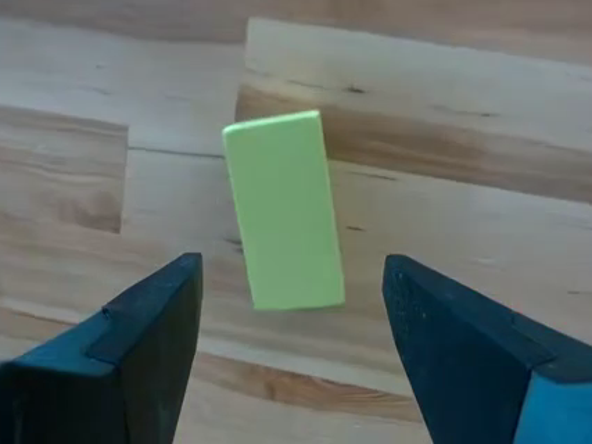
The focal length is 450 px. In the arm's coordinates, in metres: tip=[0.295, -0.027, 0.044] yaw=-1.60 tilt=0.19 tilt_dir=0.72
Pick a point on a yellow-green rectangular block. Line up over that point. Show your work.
Yellow-green rectangular block: pixel (284, 211)
Going straight down, the gripper lands at: (305, 236)
Error right in the image: about -0.006 m
Error up in the image: about 0.009 m
Image right, in the arm's axes = (cos(yaw), sin(yaw)) = (cos(-1.60), sin(-1.60)) = (-0.029, -1.000)
Image up, in the arm's axes = (-sin(yaw), cos(yaw)) = (1.000, -0.029)
Move = error right * image right + error up * image up = -0.006 * (-0.029, -1.000) + 0.009 * (1.000, -0.029) = (0.009, 0.006) m
New position = tip + move = (0.295, -0.027) + (0.009, 0.006) = (0.304, -0.021) m
Distance to move = sqrt(0.009^2 + 0.006^2) = 0.011 m
Lined up already (within 0.02 m)? 0.011 < 0.02, so yes
